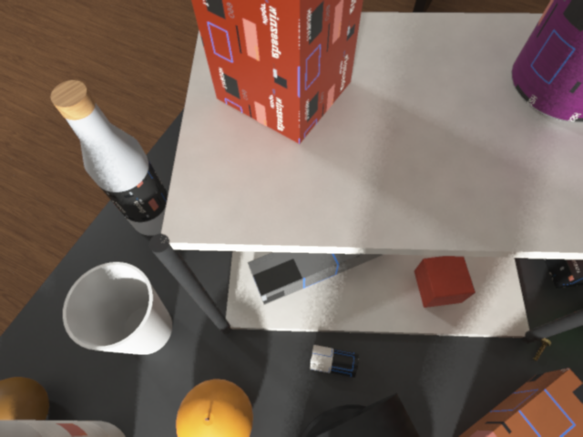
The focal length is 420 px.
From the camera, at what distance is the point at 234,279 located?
0.511 metres

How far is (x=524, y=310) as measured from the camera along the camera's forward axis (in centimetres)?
48.8

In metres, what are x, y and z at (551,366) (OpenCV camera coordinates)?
(0.291, 0.166, 0.470)

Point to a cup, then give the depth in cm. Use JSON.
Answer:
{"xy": [116, 311], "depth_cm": 47.3}

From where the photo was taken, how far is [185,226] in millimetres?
264

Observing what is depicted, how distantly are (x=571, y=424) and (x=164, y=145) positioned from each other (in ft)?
1.903

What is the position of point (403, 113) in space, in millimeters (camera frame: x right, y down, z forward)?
(80, -75, 301)

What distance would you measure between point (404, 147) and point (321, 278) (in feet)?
0.801

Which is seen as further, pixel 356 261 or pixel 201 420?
pixel 356 261

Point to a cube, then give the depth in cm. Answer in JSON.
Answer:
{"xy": [444, 280], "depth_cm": 45.9}

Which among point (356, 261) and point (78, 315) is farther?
point (356, 261)

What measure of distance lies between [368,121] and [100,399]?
41.3 cm

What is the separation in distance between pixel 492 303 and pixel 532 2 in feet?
5.872

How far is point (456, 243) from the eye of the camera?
0.840 feet

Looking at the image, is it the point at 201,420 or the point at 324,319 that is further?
the point at 324,319

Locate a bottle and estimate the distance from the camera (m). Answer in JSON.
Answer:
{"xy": [114, 159], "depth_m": 0.412}

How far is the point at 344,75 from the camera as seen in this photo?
294mm

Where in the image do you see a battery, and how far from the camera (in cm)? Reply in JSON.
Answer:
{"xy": [334, 361], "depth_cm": 45.2}

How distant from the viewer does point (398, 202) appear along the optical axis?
0.269 m

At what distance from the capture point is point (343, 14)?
0.786ft

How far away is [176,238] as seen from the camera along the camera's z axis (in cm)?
26.1
